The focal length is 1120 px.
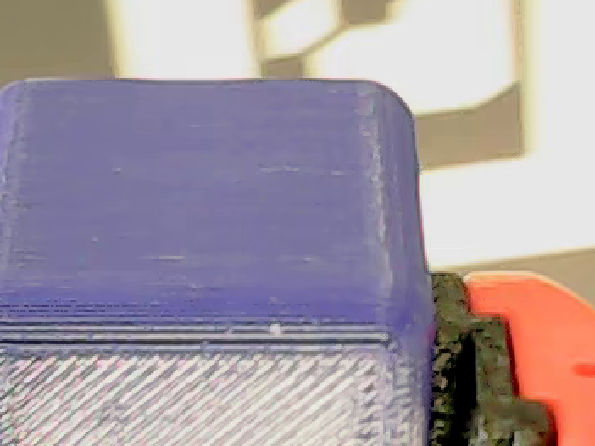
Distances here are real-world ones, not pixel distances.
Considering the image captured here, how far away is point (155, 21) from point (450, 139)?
41 millimetres

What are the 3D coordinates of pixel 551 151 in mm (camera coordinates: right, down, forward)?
(34, -10, 148)

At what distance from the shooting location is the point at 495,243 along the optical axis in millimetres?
153

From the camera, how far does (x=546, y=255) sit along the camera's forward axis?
154 mm

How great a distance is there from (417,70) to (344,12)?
1.2 cm

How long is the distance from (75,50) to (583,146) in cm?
6.7

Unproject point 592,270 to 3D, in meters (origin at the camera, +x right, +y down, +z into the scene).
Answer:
(0.042, 0.007, 0.155)

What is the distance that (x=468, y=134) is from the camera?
0.482 feet

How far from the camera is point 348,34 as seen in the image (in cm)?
14.1

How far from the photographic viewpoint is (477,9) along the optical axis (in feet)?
0.458

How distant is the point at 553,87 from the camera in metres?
0.144

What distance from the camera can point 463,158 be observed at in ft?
0.487

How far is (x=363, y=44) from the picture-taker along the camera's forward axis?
0.142 metres

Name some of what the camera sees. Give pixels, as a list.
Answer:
- blue cube (190,365)
